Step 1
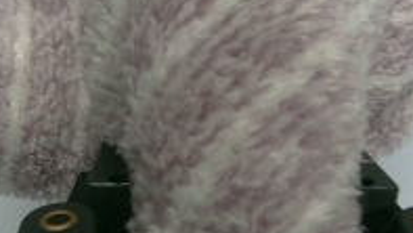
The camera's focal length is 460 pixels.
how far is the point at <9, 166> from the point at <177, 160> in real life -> 1.8 inches
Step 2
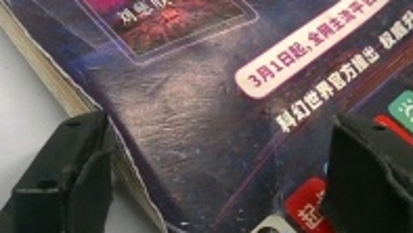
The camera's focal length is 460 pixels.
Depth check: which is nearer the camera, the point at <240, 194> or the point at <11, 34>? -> The point at <240, 194>
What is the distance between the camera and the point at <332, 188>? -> 3.7 inches
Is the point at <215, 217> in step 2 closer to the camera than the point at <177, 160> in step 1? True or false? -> False
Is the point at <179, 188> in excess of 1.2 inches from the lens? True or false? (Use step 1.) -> True
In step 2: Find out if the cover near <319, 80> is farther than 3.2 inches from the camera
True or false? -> True
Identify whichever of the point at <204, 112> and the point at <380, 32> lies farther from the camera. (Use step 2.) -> The point at <380, 32>
